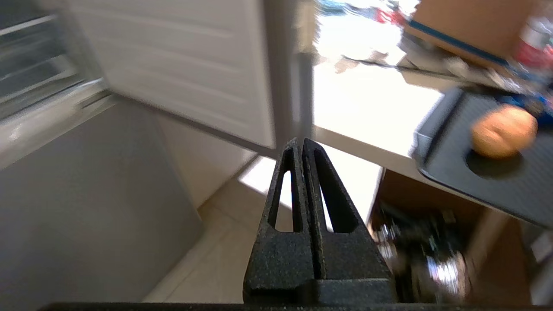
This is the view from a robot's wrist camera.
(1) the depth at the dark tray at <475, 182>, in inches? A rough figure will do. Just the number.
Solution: 15
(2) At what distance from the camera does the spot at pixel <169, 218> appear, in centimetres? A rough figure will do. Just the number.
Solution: 105
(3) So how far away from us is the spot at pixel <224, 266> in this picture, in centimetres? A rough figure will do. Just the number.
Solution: 120
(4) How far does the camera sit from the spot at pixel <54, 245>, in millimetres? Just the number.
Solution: 732
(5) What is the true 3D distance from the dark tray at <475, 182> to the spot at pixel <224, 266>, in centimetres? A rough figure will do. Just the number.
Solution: 106
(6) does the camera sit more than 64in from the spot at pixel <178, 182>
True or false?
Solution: False
